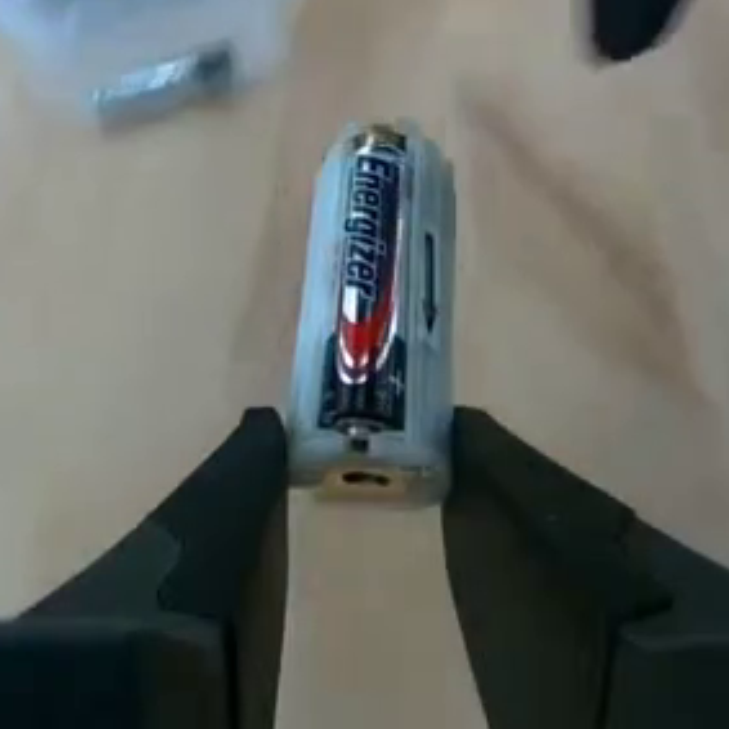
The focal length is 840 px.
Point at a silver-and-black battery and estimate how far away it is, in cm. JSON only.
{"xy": [369, 421], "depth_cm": 9.8}
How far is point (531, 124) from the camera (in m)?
0.24
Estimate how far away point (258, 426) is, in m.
0.10
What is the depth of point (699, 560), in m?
0.07
